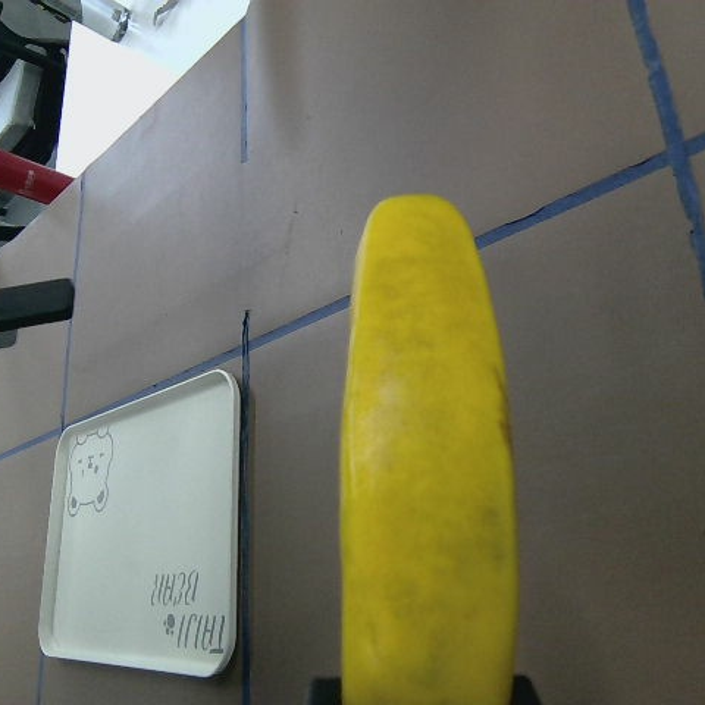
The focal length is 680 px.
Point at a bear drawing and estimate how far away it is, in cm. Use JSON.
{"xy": [93, 451], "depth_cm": 81.9}
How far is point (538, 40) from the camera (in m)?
0.466
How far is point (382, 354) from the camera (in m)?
0.129
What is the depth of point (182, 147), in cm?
81.6
